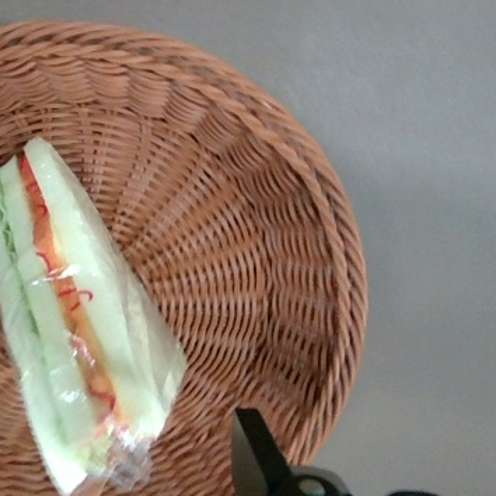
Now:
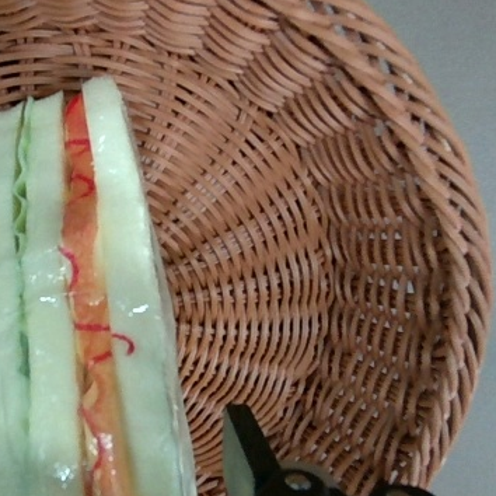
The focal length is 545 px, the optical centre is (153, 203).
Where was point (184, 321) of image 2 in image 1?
[156, 280]
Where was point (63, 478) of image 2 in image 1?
[70, 379]
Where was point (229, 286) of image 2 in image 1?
[177, 246]
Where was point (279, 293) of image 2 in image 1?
[217, 237]
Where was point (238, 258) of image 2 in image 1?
[176, 224]
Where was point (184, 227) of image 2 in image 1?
[130, 216]
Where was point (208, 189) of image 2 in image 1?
[138, 185]
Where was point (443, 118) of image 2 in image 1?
[254, 88]
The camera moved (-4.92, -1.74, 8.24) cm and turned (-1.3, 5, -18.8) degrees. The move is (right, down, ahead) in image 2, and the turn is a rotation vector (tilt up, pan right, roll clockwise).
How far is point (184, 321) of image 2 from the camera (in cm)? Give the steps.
Same point in image 1: (156, 280)
Lens distortion: small
Without the rotation = (156, 280) rotated by (1.3, -5, 18.8) degrees = (86, 257)
Parallax in x = 86 - 184 = -98 px
Pixels from centre = 86 - 153 = -67 px
Depth = (focal length · move right - pixels from centre · move ahead) / parallax = (545 · (-4.92) - (-67) · 8.24) / (-98) = (-2681.4 - (-552.08)) / (-98) = -2129.32 / (-98) = 21.7 cm
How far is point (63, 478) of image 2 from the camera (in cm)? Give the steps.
Same point in image 1: (70, 379)
Lens distortion: small
Without the rotation = (70, 379) rotated by (1.3, -5, 18.8) degrees = (-29, 325)
Parallax in y = 325 - 478 = -153 px
Pixels from centre = 325 - 203 = 122 px
Depth = (focal length · move down - pixels from centre · move ahead) / parallax = (545 · (-1.74) - 122 · 8.24) / (-153) = (-948.3 - 1005.28) / (-153) = -1953.58 / (-153) = 12.8 cm
